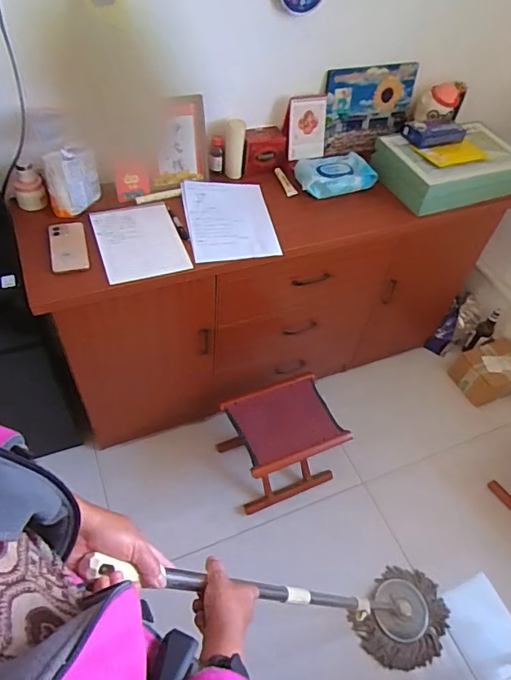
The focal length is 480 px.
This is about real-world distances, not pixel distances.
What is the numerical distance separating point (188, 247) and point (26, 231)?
0.354 meters

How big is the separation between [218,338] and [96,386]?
1.193 feet

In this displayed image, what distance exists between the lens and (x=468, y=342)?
178.4 centimetres

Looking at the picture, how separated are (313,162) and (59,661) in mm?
1248

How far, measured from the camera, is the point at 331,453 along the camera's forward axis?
1503 mm

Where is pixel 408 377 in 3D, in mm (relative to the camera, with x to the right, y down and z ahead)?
(562, 136, 1747)

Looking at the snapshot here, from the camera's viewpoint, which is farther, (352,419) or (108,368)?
(352,419)

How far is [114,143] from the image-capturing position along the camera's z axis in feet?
3.534

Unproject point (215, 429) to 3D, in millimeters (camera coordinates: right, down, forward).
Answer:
(-125, 283, 1507)

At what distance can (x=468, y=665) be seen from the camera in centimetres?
122.5

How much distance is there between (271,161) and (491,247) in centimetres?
96.5

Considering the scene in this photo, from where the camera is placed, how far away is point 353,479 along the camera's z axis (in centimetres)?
149.4

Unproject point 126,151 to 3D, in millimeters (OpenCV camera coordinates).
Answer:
(-295, -434, 1091)

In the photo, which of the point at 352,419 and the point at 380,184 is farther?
the point at 352,419

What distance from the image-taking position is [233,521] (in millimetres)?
1397

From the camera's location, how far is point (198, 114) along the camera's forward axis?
1133 millimetres

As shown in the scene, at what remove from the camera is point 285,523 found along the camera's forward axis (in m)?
1.416

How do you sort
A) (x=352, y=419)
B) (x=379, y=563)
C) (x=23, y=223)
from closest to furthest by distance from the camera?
(x=23, y=223)
(x=379, y=563)
(x=352, y=419)

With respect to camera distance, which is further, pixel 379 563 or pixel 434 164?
pixel 379 563

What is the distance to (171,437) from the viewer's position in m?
1.494

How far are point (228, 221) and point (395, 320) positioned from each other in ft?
2.362

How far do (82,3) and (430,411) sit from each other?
151.5 cm

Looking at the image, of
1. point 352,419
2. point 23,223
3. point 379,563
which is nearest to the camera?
point 23,223
